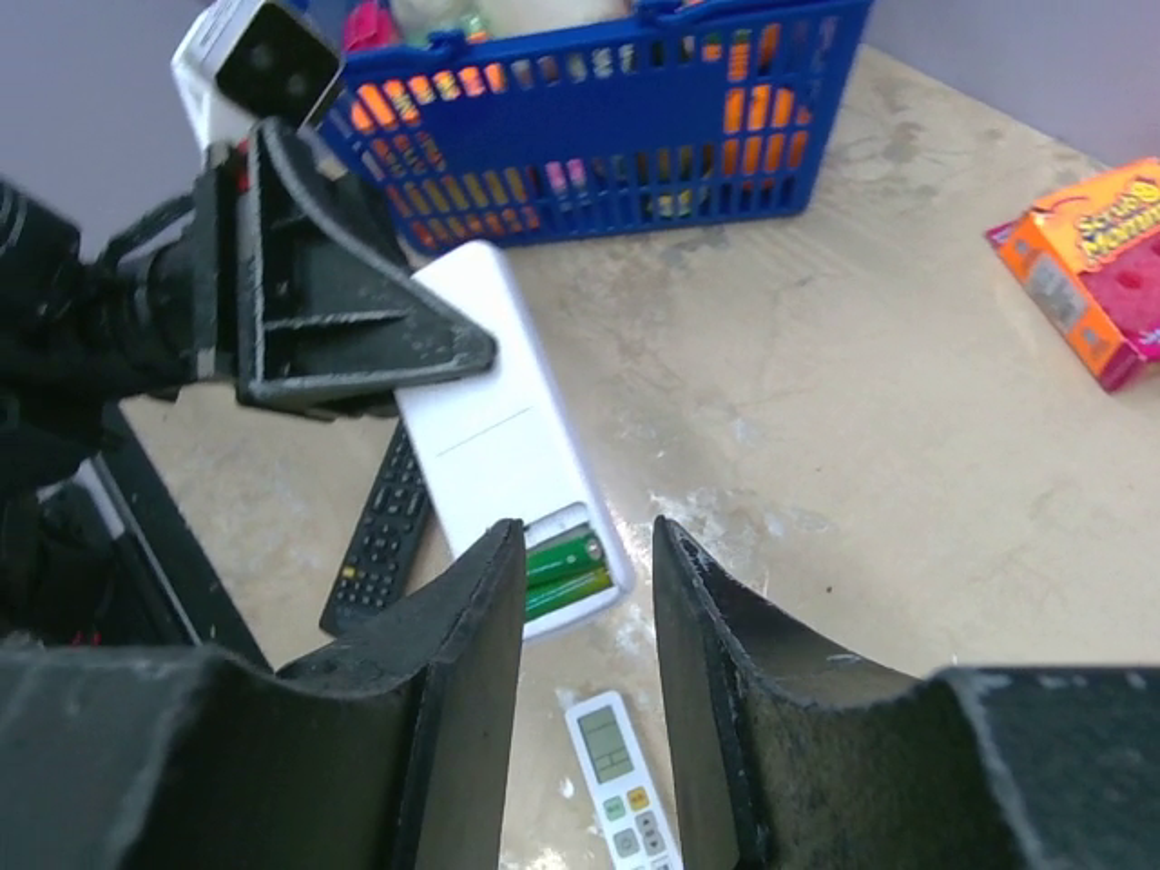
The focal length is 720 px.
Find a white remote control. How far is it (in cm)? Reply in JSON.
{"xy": [638, 834], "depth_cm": 38.1}
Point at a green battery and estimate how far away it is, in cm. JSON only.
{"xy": [562, 593], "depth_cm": 22.2}
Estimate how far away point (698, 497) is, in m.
0.477
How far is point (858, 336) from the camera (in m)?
0.508
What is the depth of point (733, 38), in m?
0.398
